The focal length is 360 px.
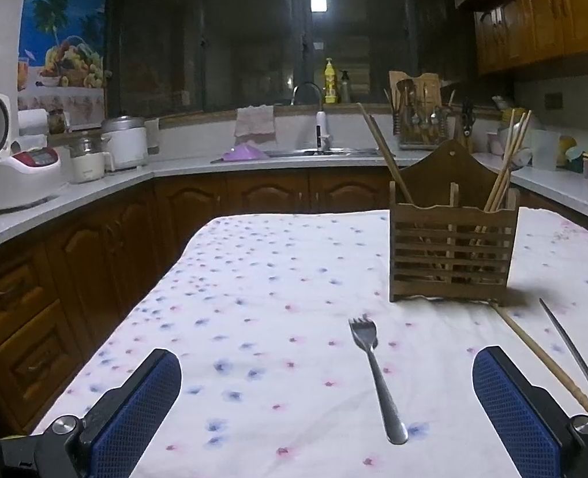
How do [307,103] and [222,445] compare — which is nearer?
[222,445]

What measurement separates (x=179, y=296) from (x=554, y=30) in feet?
4.99

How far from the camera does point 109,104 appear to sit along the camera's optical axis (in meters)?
2.11

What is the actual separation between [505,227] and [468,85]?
6.364 feet

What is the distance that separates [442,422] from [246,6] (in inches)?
93.57

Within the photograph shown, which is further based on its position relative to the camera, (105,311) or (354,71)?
(354,71)

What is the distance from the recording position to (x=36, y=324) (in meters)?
0.81

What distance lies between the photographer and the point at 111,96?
6.885 feet

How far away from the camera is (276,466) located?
0.20 m

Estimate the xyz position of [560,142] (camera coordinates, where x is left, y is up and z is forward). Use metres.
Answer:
(-1.131, 0.427, 1.177)

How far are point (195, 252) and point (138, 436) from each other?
53.4cm

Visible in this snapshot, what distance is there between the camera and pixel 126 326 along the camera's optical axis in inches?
14.70

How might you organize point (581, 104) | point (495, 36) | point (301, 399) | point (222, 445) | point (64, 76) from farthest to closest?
point (64, 76) > point (495, 36) > point (581, 104) > point (301, 399) > point (222, 445)

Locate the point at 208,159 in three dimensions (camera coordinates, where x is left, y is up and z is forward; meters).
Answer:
(0.448, 0.415, 1.791)

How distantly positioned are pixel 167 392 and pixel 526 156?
1562 millimetres

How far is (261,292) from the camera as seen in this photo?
44.1 cm

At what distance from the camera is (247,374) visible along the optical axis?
293mm

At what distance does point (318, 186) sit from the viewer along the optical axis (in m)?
1.47

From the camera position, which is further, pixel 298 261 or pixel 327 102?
pixel 327 102

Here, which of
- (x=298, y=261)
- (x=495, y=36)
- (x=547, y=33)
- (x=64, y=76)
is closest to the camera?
(x=298, y=261)

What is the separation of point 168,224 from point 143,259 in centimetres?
21.2

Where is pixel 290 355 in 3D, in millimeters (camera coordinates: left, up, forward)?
(4, -107, 318)

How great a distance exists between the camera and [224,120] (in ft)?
6.46
